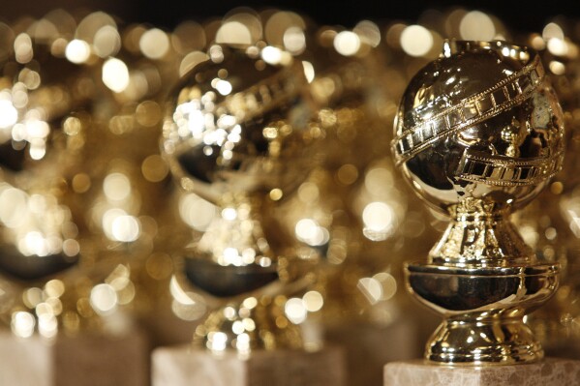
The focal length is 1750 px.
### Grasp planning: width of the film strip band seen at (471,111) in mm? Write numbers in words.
twelve millimetres

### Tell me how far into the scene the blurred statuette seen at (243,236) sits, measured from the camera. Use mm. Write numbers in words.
one thousand seven millimetres

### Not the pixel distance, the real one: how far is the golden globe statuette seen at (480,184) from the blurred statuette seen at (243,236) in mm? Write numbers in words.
two hundred three millimetres

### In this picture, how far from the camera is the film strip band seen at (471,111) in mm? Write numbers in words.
eight hundred thirty-four millimetres

